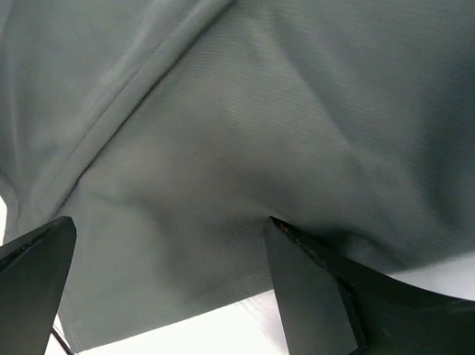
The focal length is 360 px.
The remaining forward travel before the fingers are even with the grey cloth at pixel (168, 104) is 4.6 centimetres.
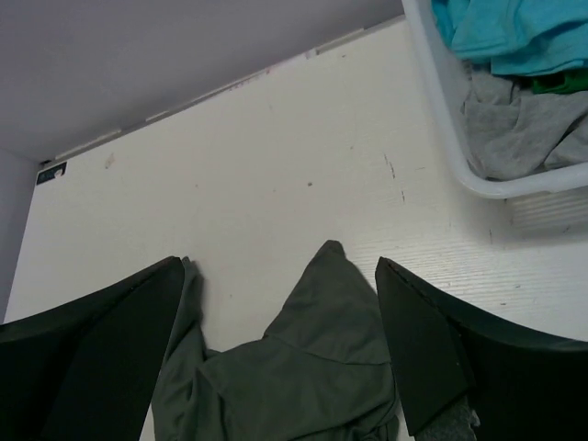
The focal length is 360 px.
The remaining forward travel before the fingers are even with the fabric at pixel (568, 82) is 22.8 centimetres.
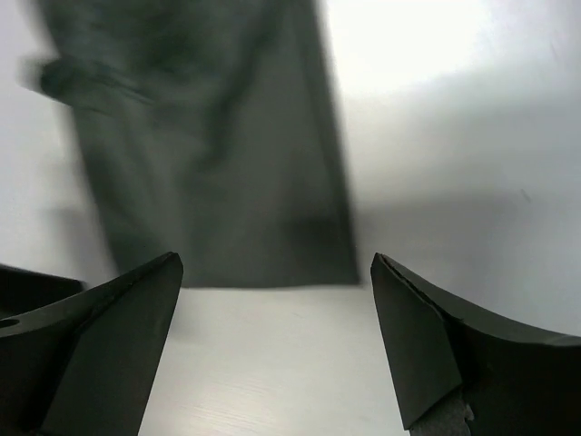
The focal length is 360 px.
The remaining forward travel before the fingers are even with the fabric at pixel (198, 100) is 12.3 centimetres.
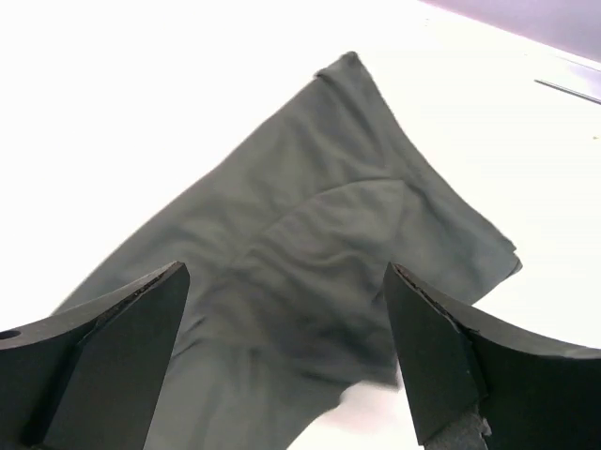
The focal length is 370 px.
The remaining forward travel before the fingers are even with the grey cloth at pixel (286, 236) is 9.3 centimetres.
